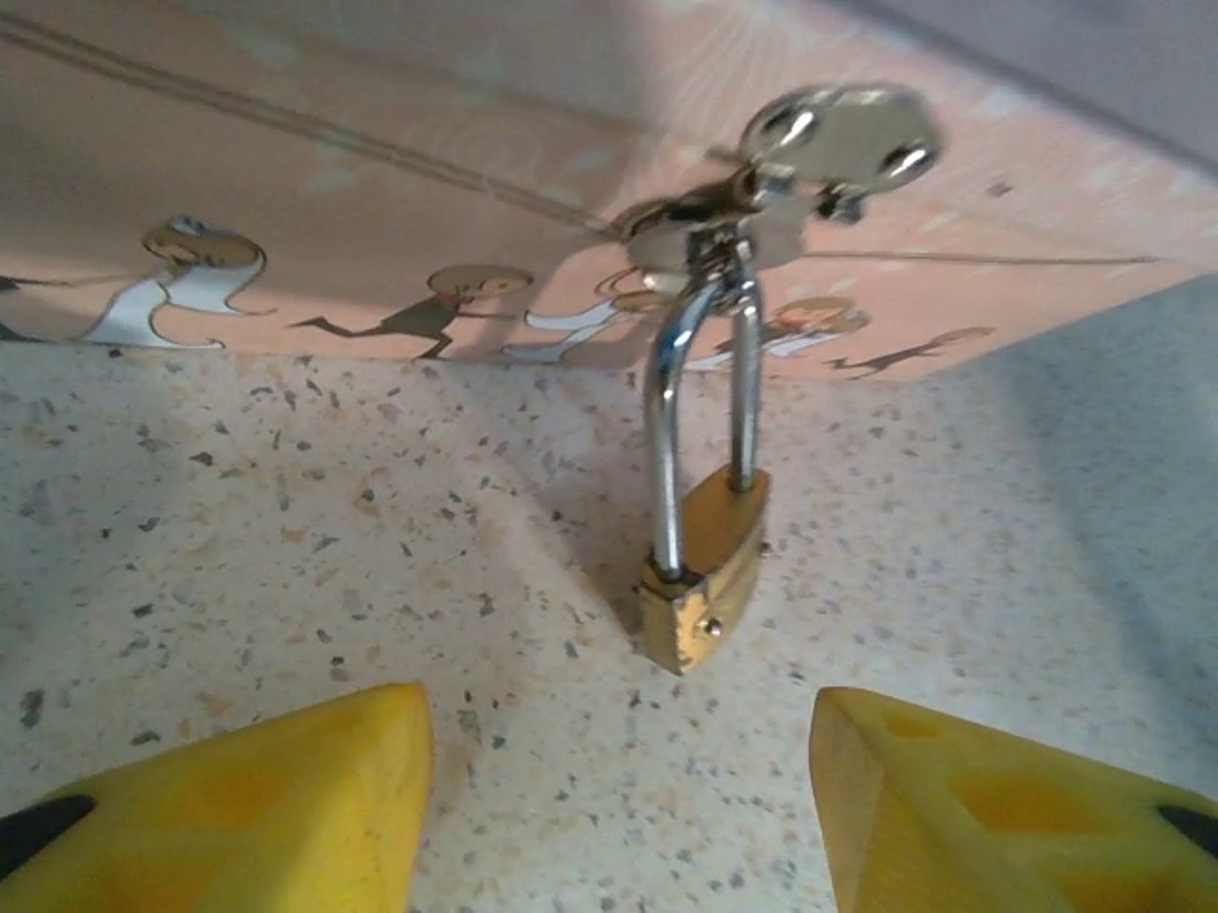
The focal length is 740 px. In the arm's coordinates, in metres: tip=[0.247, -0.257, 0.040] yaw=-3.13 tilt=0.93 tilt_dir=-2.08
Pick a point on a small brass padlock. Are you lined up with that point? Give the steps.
Small brass padlock: pixel (708, 577)
Where the gripper would land if lowered vertically: (513, 716)
Offset right in the picture ~ 0.019 m
Offset up in the picture ~ 0.021 m
Picture right, in the arm's axes = (cos(yaw), sin(yaw)) = (cos(-3.13), sin(-3.13)) = (-1.000, -0.012)
Picture up, in the arm's axes = (-sin(yaw), cos(yaw)) = (0.012, -1.000)
Move = offset right * picture right + offset up * picture up = 0.019 * (-1.000, -0.012) + 0.021 * (0.012, -1.000) = (-0.019, -0.021) m
Target = tip + move = (0.247, -0.257) + (-0.019, -0.021) = (0.228, -0.278) m
Distance to move = sqrt((-0.019)**2 + (-0.021)**2) = 0.028 m
Lined up (within 0.02 m)? 0.028 >= 0.02, so no
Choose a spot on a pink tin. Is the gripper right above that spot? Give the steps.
Pink tin: pixel (364, 212)
Where the gripper would land if lowered vertically: (513, 716)
Offset right in the picture ~ -0.041 m
Offset up in the picture ~ 0.049 m
Picture right, in the arm's axes = (cos(yaw), sin(yaw)) = (cos(-3.13), sin(-3.13)) = (-1.000, -0.012)
Picture up, in the arm's axes = (-sin(yaw), cos(yaw)) = (0.012, -1.000)
Move = offset right * picture right + offset up * picture up = -0.041 * (-1.000, -0.012) + 0.049 * (0.012, -1.000) = (0.042, -0.049) m
Target = tip + move = (0.247, -0.257) + (0.042, -0.049) = (0.289, -0.306) m
Distance to move = sqrt(0.042**2 + (-0.049)**2) = 0.065 m
Lined up (within 0.02 m)? 0.065 >= 0.02, so no
